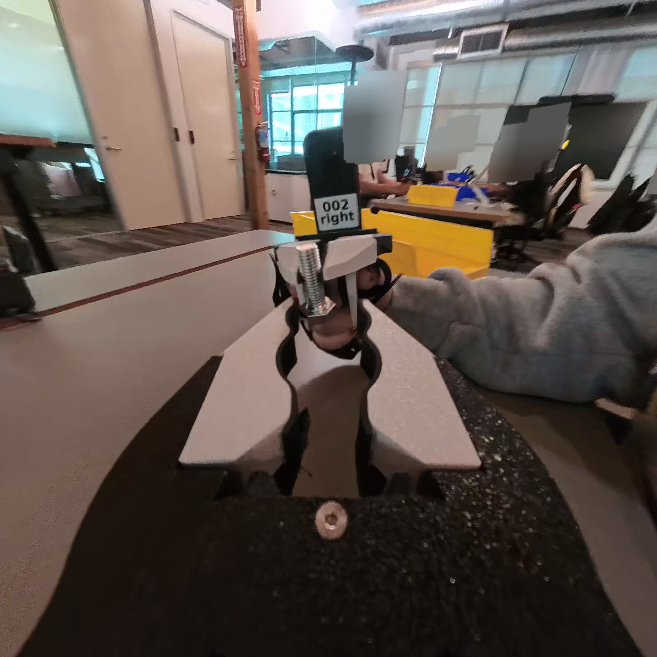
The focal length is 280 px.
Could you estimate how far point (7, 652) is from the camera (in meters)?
0.110

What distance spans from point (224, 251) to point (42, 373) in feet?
1.445

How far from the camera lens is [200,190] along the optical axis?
4238 millimetres

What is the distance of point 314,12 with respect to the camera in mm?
3586

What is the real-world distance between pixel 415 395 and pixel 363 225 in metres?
0.613

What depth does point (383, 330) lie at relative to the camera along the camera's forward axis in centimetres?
10.8

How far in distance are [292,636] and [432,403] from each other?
56 millimetres

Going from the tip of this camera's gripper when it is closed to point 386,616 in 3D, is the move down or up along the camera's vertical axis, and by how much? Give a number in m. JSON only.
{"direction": "down", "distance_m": 0.057}

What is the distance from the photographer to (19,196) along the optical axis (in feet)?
4.461

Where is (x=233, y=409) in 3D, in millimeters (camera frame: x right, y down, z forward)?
(-26, 22, 75)

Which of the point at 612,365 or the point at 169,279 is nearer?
the point at 612,365

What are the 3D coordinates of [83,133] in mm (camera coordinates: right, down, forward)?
(-2646, -2106, 2979)

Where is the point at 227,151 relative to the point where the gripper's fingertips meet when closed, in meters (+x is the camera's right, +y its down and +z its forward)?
(-1.659, -2.893, 4.384)

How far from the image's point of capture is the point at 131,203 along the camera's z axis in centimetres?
349.7

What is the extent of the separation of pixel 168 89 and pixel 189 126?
43.0 cm

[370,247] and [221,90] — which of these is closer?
[370,247]

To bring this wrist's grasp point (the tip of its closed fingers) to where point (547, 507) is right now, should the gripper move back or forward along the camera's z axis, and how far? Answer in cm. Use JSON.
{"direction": "back", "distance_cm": 9.7}

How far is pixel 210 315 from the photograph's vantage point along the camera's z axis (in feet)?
1.194

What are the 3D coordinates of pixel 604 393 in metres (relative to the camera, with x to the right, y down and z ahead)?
(0.245, 0.057, 0.245)

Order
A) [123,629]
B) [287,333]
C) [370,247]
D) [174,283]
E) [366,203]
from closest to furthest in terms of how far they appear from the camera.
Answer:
1. [123,629]
2. [287,333]
3. [370,247]
4. [174,283]
5. [366,203]

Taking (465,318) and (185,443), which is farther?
(465,318)

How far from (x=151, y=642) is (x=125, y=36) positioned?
4906mm

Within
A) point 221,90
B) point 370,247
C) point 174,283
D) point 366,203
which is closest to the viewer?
point 370,247

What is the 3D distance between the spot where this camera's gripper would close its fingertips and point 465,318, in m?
0.167

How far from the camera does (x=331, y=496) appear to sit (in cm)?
17.1

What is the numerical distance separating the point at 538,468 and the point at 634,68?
24.247ft

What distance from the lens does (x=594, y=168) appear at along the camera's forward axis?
160.98 inches
